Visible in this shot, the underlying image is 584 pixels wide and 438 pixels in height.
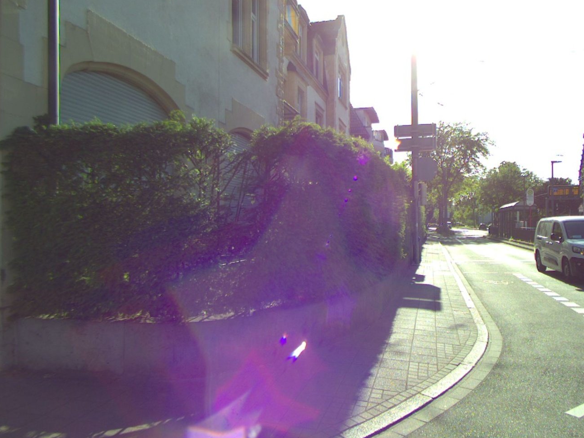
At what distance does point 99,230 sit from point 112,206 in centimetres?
26

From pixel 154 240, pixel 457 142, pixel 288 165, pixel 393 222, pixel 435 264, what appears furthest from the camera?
pixel 457 142

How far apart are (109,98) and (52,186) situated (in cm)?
223

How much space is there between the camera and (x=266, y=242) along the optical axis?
465cm

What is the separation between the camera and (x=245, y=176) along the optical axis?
4.48m

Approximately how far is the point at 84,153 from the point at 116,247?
3.14 feet

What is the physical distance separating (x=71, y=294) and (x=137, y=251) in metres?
0.78

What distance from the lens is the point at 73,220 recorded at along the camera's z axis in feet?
14.5

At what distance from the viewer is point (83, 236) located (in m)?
4.38

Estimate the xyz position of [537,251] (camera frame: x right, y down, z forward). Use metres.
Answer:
(8.57, 1.10, 14.91)

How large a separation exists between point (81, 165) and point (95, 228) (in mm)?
594

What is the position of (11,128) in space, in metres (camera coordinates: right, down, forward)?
(-2.79, -0.87, 4.77)

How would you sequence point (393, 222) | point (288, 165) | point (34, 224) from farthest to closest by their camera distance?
1. point (393, 222)
2. point (288, 165)
3. point (34, 224)

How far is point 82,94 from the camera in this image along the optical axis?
5.94m

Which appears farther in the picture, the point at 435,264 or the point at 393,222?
the point at 435,264

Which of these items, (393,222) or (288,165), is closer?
(288,165)

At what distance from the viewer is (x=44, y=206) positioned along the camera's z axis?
455 cm

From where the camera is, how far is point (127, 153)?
4.35 m

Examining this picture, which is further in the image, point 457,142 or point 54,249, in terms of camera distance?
point 457,142

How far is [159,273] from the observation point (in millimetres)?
4321

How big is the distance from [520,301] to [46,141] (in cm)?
838

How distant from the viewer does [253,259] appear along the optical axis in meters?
4.73

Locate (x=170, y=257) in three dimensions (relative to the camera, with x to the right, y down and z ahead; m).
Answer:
(-1.11, 0.35, 4.28)
